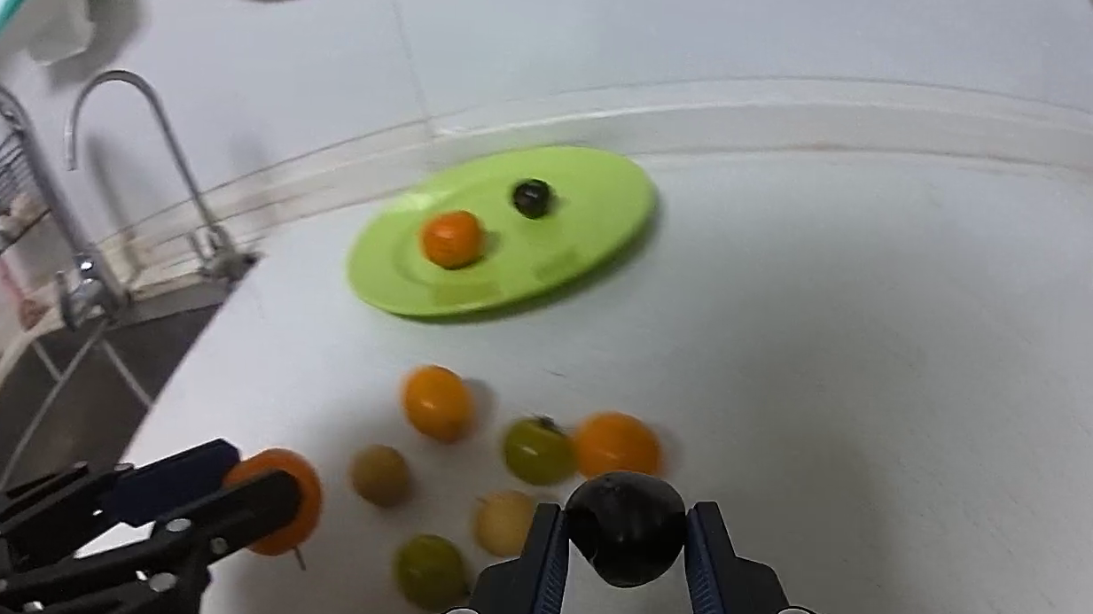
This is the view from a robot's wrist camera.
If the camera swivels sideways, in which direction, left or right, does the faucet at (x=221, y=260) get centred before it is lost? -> Left.
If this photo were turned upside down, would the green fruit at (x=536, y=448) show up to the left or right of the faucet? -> Left.
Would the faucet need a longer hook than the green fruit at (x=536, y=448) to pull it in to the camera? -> Yes.
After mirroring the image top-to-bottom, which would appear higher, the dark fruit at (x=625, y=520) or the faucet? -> The dark fruit.
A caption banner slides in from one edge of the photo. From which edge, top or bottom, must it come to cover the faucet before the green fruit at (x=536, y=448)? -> Top.
